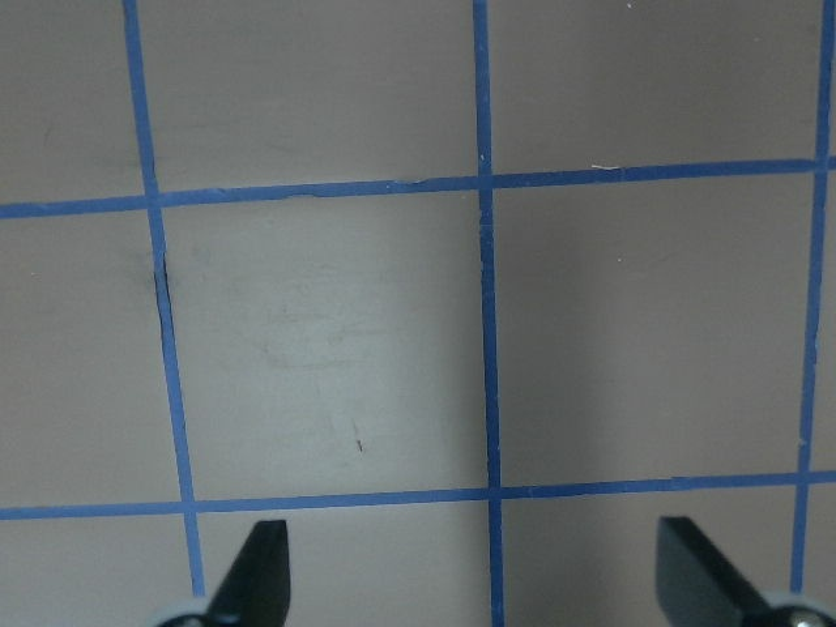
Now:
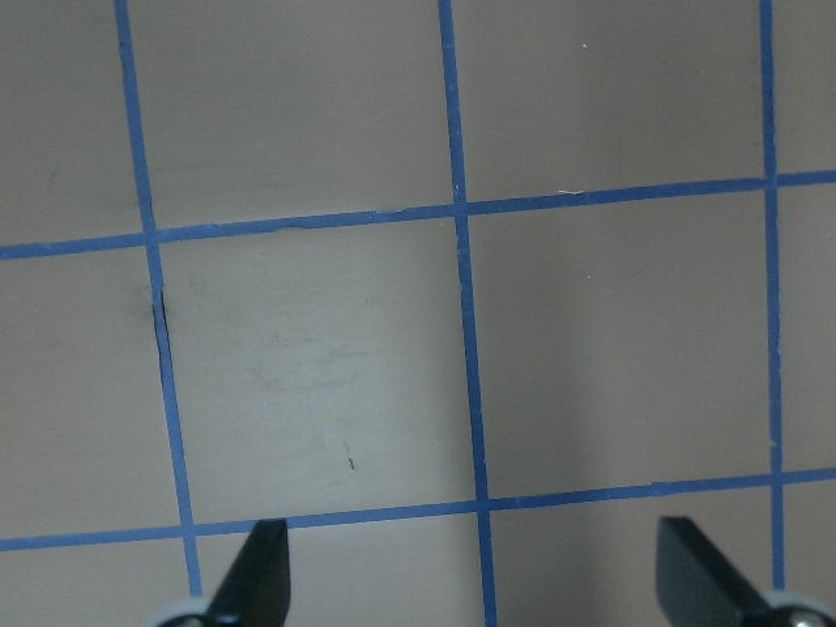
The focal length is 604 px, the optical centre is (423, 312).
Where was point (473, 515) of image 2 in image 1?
[484, 503]
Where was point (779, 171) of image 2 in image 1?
[831, 153]
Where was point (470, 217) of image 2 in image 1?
[495, 191]
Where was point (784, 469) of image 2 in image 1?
[811, 468]
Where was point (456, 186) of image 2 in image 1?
[481, 156]
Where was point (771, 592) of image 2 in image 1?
[788, 592]
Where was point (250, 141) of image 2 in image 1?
[261, 100]
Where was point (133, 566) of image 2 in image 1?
[132, 540]
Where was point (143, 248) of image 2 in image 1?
[144, 212]
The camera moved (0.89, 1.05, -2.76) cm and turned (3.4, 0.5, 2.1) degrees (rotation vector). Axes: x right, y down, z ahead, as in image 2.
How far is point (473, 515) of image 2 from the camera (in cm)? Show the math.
Same point in image 1: (484, 503)
Lens distortion: small
Without the rotation = (484, 503) rotated by (-3.4, -0.5, -2.1) degrees = (488, 541)
Shift in y = 541 - 515 = 26 px
Pixels from centre = 541 - 312 = 229 px
Depth = (focal length · move down - pixels from centre · move ahead) / shift = (604 · 1.05 - 229 · (-2.76)) / 26 = (634.2 - (-632.04)) / 26 = 1266.24 / 26 = 48.7 cm
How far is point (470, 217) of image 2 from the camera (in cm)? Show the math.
Same point in image 1: (495, 191)
Lens distortion: small
Without the rotation = (495, 191) rotated by (-3.4, -0.5, -2.1) degrees = (485, 226)
Shift in x = 485 - 470 = 15 px
Pixels from centre = 485 - 423 = 62 px
Depth = (focal length · move right - pixels from centre · move ahead) / shift = (604 · 0.89 - 62 · (-2.76)) / 15 = (537.56 - (-171.12)) / 15 = 708.68 / 15 = 47.2 cm
